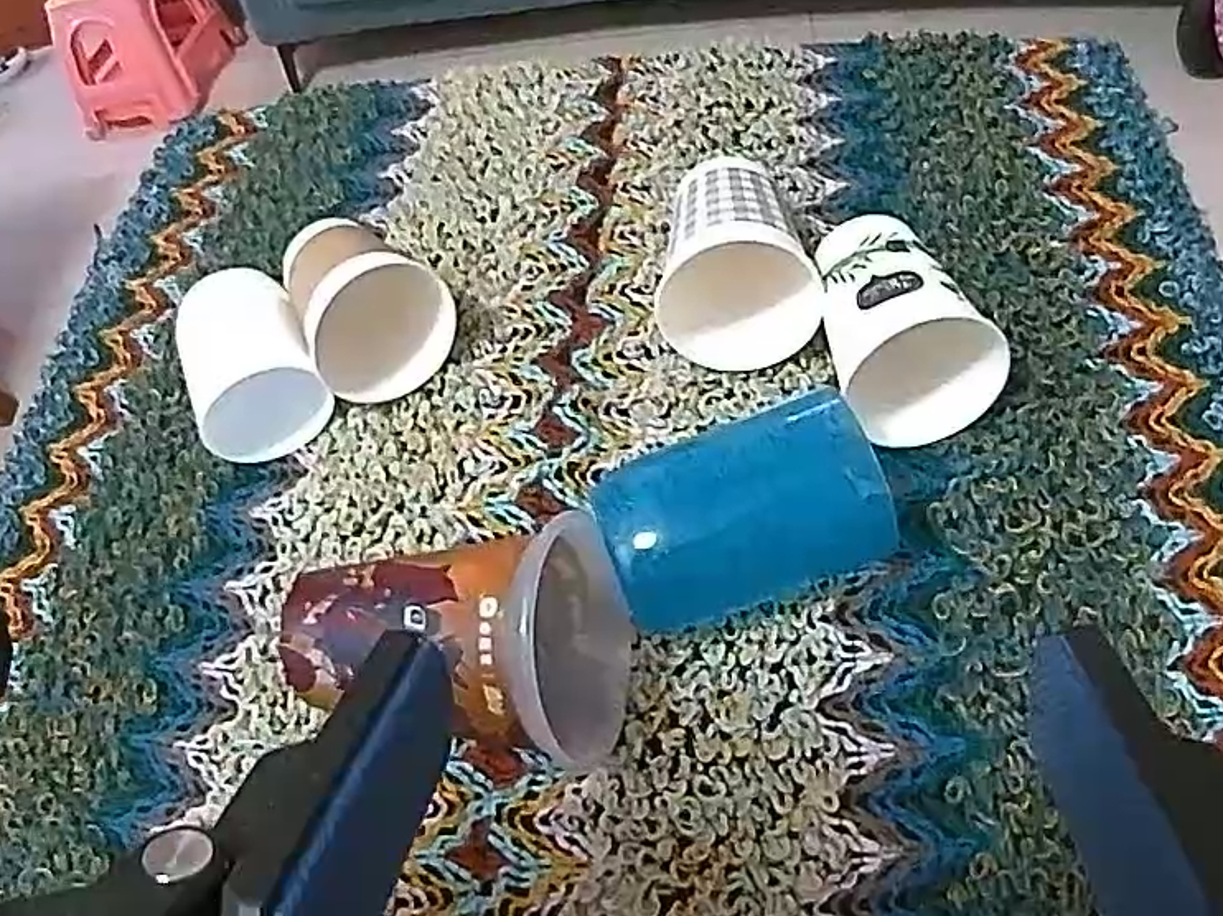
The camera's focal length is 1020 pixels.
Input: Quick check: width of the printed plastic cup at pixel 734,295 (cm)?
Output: 6.0 centimetres.
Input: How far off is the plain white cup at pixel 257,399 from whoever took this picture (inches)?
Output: 16.5 inches.
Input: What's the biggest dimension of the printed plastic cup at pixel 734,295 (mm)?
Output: 96 millimetres.
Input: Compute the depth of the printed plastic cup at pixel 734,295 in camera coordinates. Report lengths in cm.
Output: 43.1 centimetres.
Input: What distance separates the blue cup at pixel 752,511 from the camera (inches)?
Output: 13.7 inches.
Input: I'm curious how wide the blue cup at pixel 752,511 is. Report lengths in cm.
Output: 6.3 centimetres.
